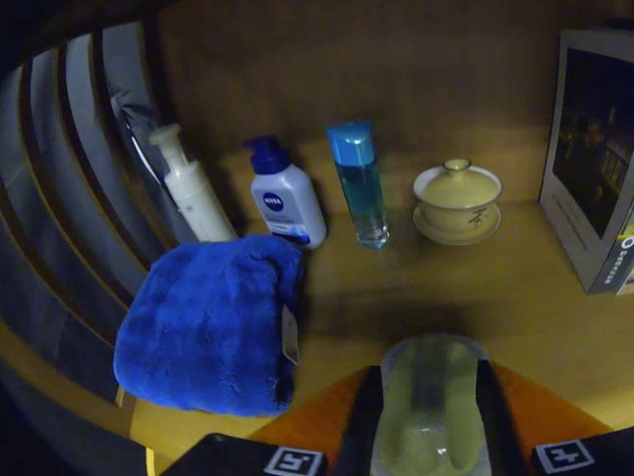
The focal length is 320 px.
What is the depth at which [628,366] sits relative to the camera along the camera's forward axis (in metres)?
0.130

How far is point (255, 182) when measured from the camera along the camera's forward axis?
306 mm

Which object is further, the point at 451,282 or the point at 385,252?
the point at 385,252

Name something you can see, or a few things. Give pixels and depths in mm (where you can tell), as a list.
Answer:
- tall clear blue bottle (359, 183)
- clear glass cup (430, 409)
- white pump bottle (192, 183): 318 mm
- folded blue towel (206, 326): 218 mm
- saucer (457, 240): 278 mm
- countertop (575, 330): 175 mm

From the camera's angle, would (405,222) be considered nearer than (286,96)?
No

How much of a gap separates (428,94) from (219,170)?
0.259 m

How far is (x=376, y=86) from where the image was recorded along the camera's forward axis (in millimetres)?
273

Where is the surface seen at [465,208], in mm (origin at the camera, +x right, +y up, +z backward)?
(123, 30, -248)

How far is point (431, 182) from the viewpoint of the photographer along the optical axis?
28.0cm

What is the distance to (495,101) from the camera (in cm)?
25.0

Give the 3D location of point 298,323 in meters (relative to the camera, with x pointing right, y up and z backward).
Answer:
(-0.020, -0.083, -0.272)

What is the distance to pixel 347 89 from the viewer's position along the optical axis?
11.11 inches

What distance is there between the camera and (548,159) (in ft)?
0.867

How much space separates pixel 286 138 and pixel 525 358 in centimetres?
32.6

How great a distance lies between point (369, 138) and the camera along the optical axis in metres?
0.246

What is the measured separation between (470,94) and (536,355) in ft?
0.891

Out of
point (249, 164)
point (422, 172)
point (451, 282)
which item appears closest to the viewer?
point (451, 282)
